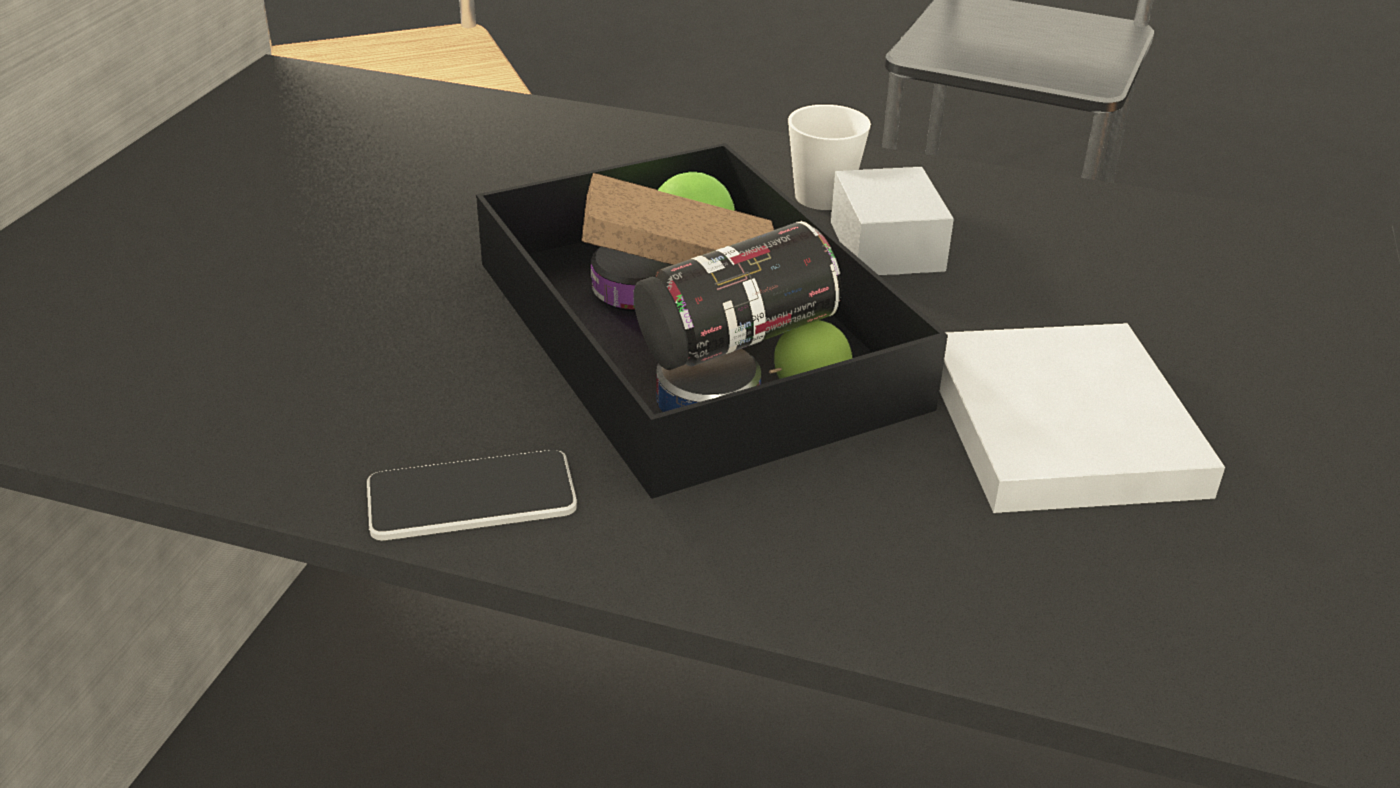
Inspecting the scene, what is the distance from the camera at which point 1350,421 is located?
1119mm

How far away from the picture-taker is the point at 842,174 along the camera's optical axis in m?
1.334

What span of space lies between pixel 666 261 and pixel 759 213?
21.0 cm

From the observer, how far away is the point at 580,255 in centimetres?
130.6

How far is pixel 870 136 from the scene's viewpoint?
3.295 m

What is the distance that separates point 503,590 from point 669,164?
0.533 meters

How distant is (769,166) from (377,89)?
0.496 meters

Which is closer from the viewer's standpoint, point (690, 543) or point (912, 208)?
point (690, 543)

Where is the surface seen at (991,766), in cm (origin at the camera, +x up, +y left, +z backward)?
(-48.6, -38.1, -177.0)

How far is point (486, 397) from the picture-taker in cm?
112.2

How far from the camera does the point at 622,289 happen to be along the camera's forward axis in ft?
3.973

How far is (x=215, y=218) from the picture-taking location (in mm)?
1356

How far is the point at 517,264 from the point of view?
3.890ft

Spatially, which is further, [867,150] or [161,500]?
[867,150]

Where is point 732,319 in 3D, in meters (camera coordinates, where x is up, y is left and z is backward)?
(0.057, -0.025, -1.034)

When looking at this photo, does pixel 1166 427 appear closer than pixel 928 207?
Yes

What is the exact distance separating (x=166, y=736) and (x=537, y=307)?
0.982 meters

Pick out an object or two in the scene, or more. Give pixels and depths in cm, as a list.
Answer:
- jar (737,296): 103.3 cm
- cup (824,153): 134.8 cm
